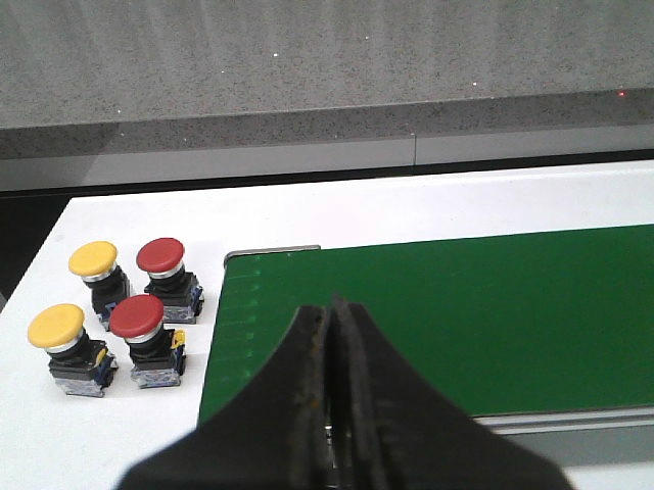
Q: How far is pixel (461, 371) from where the picture was taken? (in millimeters) No need to be exact. Digits only.
A: 314
Q: Give me the depth of pixel (468, 328). (in millimeters) No need to be exact. Digits only.
A: 338
Q: Do you think pixel (462, 389) or pixel (109, 212) is closer to the camera?
A: pixel (462, 389)
Q: Camera distance of pixel (407, 96)? (in millimeters) No need to be exact. Digits only.
A: 538
Q: Less than 600 millimetres between the lens and pixel (564, 392)? (Y/N)
A: Y.
Q: Along the viewing direction, how far away is pixel (18, 409)? (in millimeters) No need to be exact. Digits only.
A: 392
Q: How far is pixel (109, 212) away from pixel (564, 392)? (in millimeters) No need to be exact. Digits only.
A: 494
Q: In the actual world, pixel (468, 328) is how far from pixel (407, 96)? (in millimeters) No need to be exact. Digits only.
A: 288
